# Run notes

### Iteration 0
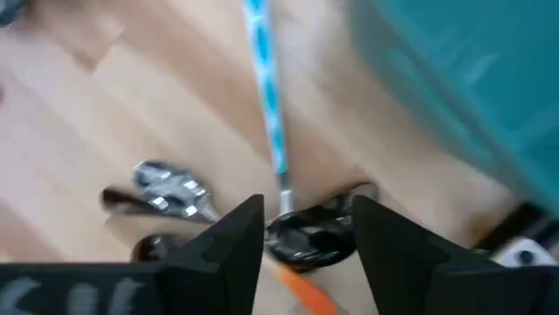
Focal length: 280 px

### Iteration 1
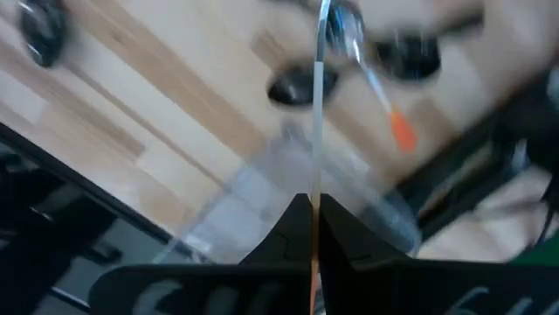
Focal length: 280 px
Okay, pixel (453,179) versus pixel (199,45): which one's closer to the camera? The nearer one is pixel (199,45).
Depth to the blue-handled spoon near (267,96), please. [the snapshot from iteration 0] Maybe 195 mm.
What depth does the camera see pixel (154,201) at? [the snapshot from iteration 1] About 323 mm.
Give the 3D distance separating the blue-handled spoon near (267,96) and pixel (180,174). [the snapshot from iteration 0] 86 mm or so.
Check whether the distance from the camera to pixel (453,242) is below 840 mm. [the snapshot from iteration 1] Yes
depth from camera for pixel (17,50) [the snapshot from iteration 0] Roughly 215 mm from the viewpoint.
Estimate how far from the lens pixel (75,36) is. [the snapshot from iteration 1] Maybe 251 mm.
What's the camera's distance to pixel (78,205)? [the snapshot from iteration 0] About 226 mm from the camera.
